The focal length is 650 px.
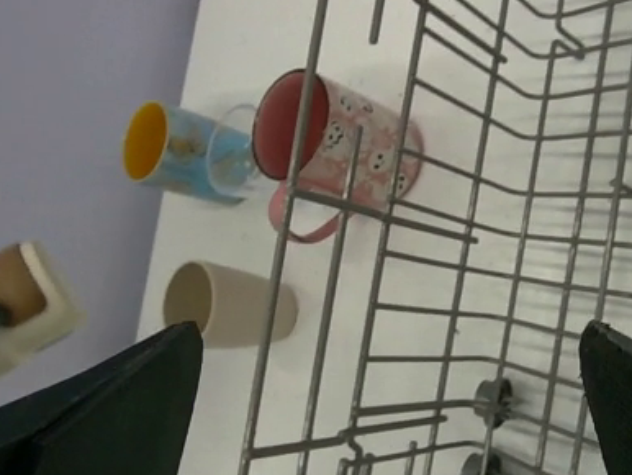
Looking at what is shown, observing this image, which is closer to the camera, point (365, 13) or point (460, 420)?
point (460, 420)

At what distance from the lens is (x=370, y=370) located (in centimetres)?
55.2

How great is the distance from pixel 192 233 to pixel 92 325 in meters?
0.184

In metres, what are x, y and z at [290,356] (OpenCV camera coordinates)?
(-0.023, 0.114, 0.627)

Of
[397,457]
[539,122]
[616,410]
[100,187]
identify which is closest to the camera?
[616,410]

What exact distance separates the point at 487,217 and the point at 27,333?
326mm

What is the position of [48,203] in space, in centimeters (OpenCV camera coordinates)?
(-30.9, -3.9, 78.8)

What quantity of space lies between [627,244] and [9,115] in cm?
66.1

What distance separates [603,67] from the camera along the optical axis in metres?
0.419

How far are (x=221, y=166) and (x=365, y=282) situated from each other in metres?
0.199

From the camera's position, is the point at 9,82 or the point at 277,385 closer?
the point at 277,385

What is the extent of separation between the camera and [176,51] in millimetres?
874

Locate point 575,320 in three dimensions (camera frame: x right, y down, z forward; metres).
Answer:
(0.177, 0.057, 0.422)

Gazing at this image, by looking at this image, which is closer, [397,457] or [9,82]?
[397,457]

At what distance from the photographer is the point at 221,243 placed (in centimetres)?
74.2

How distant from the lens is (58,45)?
0.776 metres

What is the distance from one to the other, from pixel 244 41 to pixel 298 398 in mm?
421

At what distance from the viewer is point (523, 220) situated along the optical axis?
1.472 ft

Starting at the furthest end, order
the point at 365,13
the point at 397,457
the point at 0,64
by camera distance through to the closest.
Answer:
the point at 0,64 > the point at 365,13 > the point at 397,457

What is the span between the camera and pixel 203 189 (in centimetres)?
68.0

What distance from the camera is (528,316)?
1.483 feet

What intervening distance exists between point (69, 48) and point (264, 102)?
1.228 ft

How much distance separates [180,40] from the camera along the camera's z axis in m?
0.878
